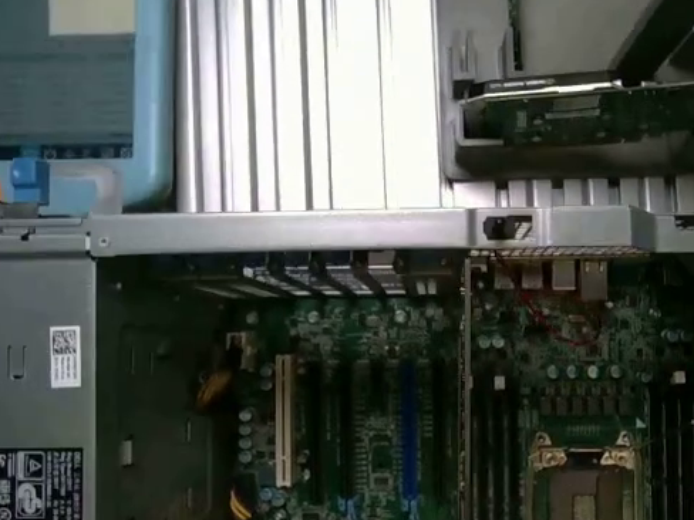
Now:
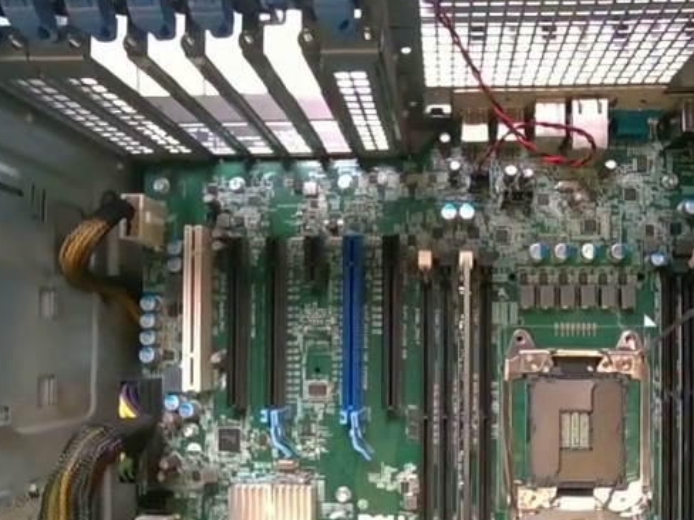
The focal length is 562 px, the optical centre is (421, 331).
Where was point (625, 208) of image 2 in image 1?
[620, 335]
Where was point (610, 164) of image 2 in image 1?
[609, 304]
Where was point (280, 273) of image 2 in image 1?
[351, 390]
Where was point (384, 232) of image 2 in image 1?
[432, 355]
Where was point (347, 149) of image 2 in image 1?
[402, 291]
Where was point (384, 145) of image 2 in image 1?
[434, 291]
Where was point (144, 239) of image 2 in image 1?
[245, 367]
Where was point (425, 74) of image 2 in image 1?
[471, 253]
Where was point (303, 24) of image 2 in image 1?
[398, 256]
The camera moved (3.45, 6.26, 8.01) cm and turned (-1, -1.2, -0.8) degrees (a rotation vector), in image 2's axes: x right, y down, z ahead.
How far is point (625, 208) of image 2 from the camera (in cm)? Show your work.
Match in image 1: (620, 335)
Lens distortion: small
Corrected for the turn = (620, 335) rotated by (1, 1.2, 0.8) degrees = (633, 328)
Disparity in y = 328 - 208 = 120 px
Pixels from centre = 328 - 331 = -3 px
Depth = (focal length * move down - pixels from centre * move ahead) / disparity = (562 * 6.26 - (-3) * 8.01) / 120 = (3518.12 - (-24.03)) / 120 = 3542.15 / 120 = 29.5 cm
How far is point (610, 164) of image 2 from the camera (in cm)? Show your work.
Match in image 1: (609, 304)
Lens distortion: small
Corrected for the turn = (609, 304) rotated by (1, 1.2, 0.8) degrees = (623, 297)
Disparity in y = 297 - 164 = 133 px
Pixels from centre = 297 - 331 = -34 px
Depth = (focal length * move down - pixels from centre * move ahead) / disparity = (562 * 6.26 - (-34) * 8.01) / 133 = (3518.12 - (-272.34)) / 133 = 3790.46 / 133 = 28.5 cm
